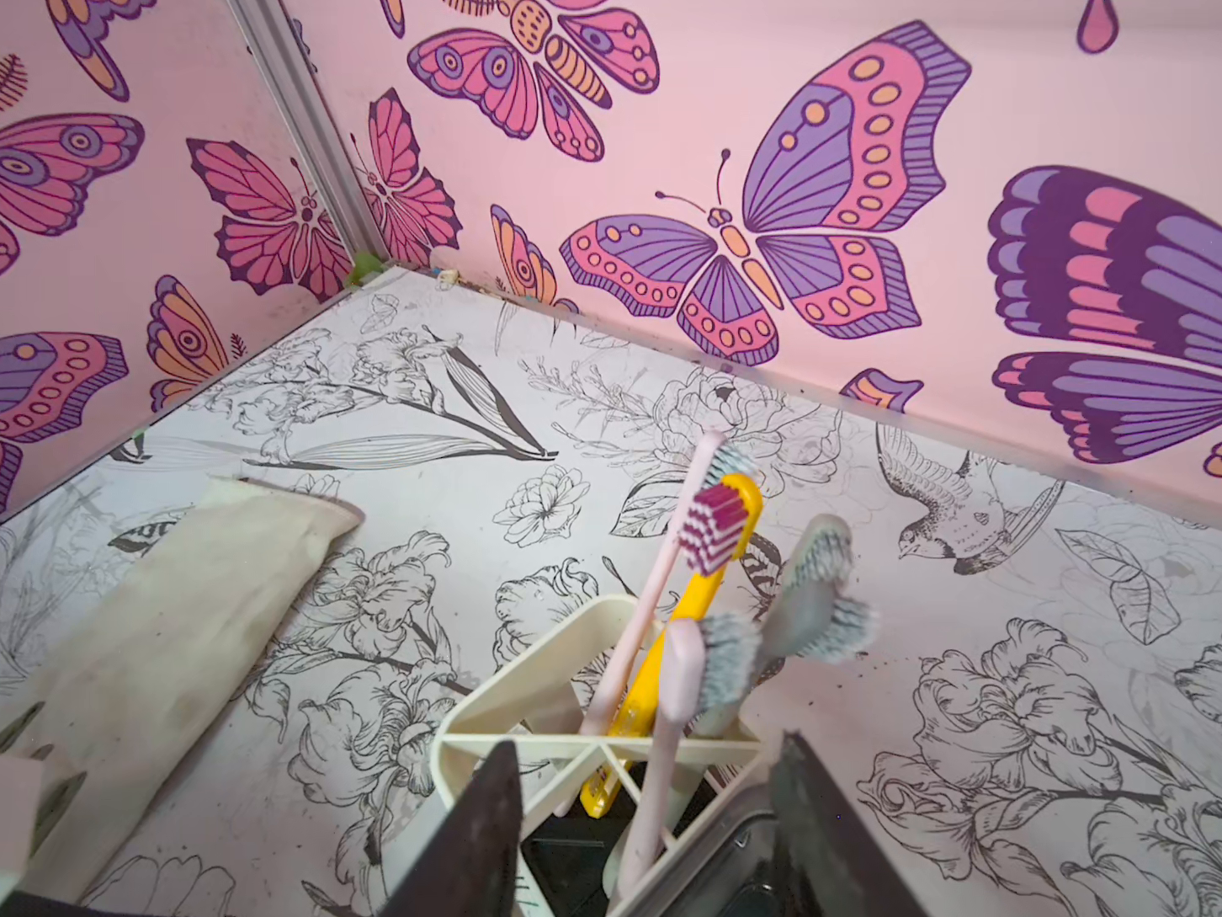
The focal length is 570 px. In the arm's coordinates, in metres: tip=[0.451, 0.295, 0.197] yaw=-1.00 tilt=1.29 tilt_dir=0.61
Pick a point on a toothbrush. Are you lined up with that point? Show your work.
Toothbrush: pixel (719, 523)
Where the gripper would land, going straight down: (681, 888)
Offset right in the image ≈ 0.016 m
Offset up in the image ≈ 0.050 m
Image right, in the arm's axes = (cos(yaw), sin(yaw)) = (cos(-1.00), sin(-1.00)) = (0.540, -0.841)
Image up, in the arm's axes = (-sin(yaw), cos(yaw)) = (0.841, 0.540)
Move = offset right × image right + offset up × image up = 0.016 × (0.540, -0.841) + 0.050 × (0.841, 0.540) = (0.051, 0.014) m
New position = tip + move = (0.451, 0.295) + (0.051, 0.014) = (0.502, 0.309) m
Length of the move = √(0.051² + 0.014²) = 0.053 m
Lined up (within 0.02 m)? 0.053 ≥ 0.02, so no
